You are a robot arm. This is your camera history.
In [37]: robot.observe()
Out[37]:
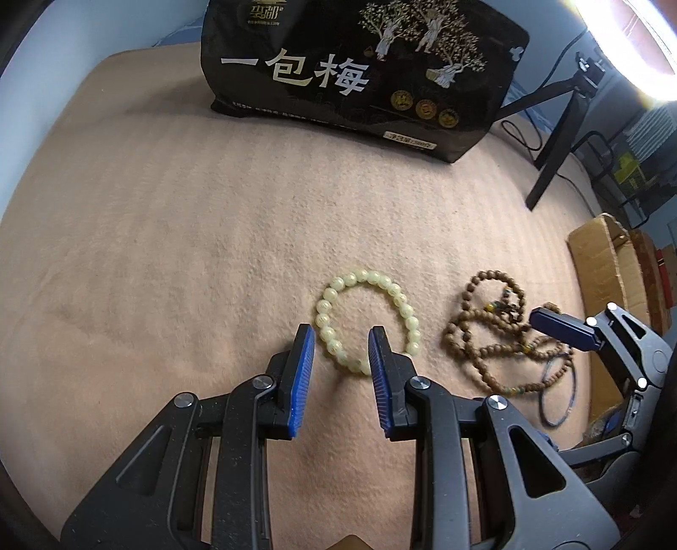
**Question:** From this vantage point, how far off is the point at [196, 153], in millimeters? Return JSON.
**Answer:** {"estimate_mm": 156}

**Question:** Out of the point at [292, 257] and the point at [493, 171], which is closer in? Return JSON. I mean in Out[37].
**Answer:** {"estimate": "point at [292, 257]"}

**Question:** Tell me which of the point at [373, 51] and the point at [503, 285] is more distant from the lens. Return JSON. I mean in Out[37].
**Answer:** {"estimate": "point at [503, 285]"}

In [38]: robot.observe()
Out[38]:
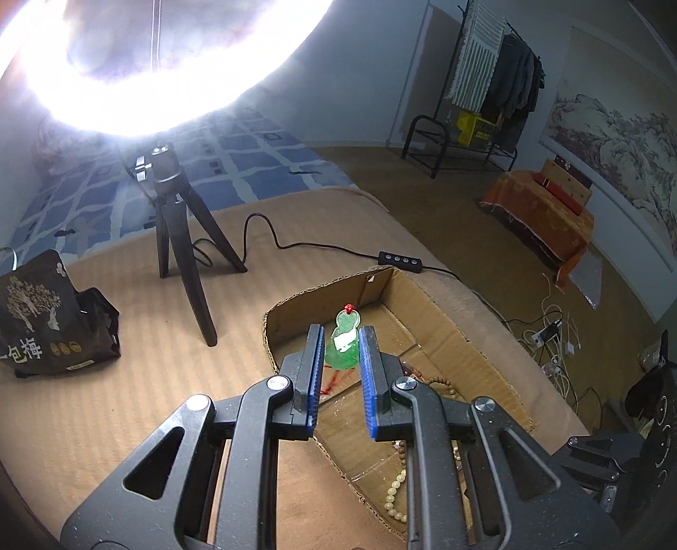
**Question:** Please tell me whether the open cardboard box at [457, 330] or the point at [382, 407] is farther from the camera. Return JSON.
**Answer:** {"estimate": "open cardboard box at [457, 330]"}

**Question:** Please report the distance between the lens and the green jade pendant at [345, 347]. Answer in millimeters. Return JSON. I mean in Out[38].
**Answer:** {"estimate_mm": 115}

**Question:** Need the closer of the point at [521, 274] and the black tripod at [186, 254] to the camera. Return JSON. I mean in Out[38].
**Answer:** {"estimate": "black tripod at [186, 254]"}

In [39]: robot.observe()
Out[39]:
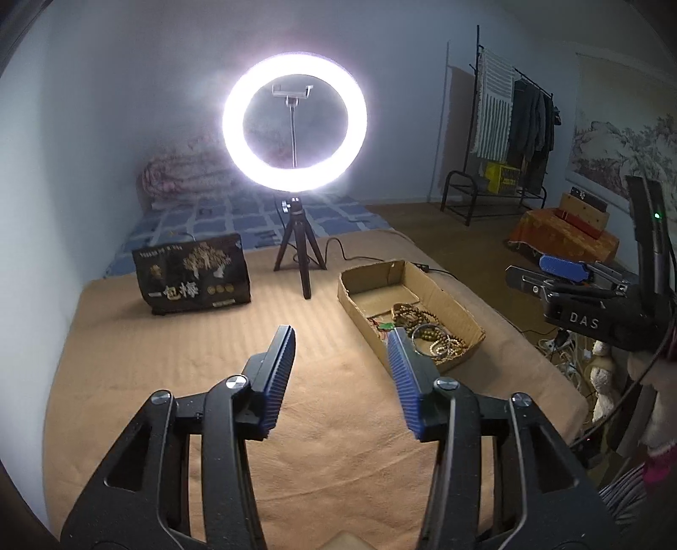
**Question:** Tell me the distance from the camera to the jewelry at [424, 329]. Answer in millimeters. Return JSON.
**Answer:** {"estimate_mm": 442}

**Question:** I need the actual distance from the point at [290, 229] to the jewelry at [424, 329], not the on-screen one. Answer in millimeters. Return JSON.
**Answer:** {"estimate_mm": 332}

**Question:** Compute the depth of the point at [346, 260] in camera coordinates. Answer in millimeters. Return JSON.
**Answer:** {"estimate_mm": 677}

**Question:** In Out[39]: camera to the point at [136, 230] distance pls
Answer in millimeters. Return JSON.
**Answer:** {"estimate_mm": 836}

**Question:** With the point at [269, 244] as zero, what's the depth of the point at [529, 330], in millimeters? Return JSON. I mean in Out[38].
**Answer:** {"estimate_mm": 391}

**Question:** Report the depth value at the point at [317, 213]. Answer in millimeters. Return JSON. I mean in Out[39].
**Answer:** {"estimate_mm": 978}

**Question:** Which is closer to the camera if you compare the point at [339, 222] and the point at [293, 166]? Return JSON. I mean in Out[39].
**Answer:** {"estimate": "point at [293, 166]"}

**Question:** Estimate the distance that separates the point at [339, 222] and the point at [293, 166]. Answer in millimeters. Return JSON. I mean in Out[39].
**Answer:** {"estimate_mm": 472}

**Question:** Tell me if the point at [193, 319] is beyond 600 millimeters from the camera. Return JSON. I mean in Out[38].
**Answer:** {"estimate": false}

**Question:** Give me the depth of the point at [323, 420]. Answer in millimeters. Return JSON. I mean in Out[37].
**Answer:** {"estimate_mm": 115}

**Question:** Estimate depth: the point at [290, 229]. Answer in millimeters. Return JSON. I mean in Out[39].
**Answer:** {"estimate_mm": 539}

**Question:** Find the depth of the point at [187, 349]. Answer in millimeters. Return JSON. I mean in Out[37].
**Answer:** {"estimate_mm": 112}

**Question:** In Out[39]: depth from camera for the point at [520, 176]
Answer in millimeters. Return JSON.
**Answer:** {"estimate_mm": 1970}

